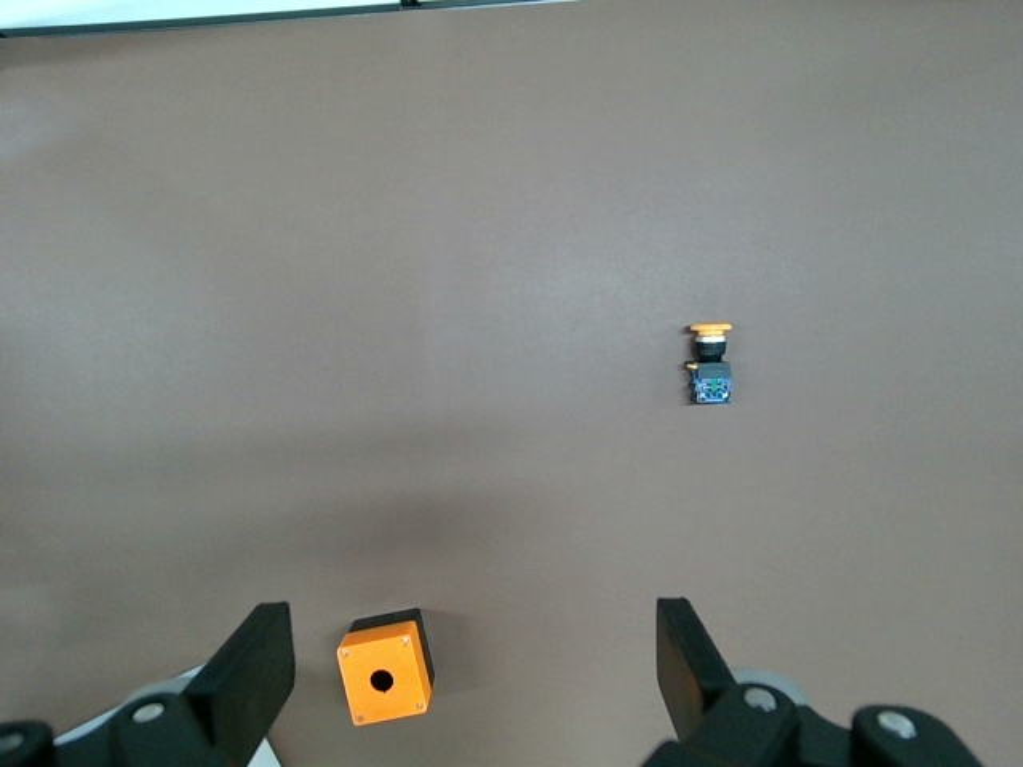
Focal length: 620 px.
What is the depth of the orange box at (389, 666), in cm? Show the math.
True size ≈ 8.3 cm
Opposite edges: (342, 676), (430, 659)
Size in pixels = sqrt((430 - 342)^2 + (676 - 659)^2) = 90 px
Depth = focal length * true size / size in pixels = 620 * 8.3 / 90 = 57.2 cm
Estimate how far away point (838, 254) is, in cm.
61.1
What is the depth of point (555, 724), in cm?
64.4
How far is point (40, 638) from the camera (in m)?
0.64
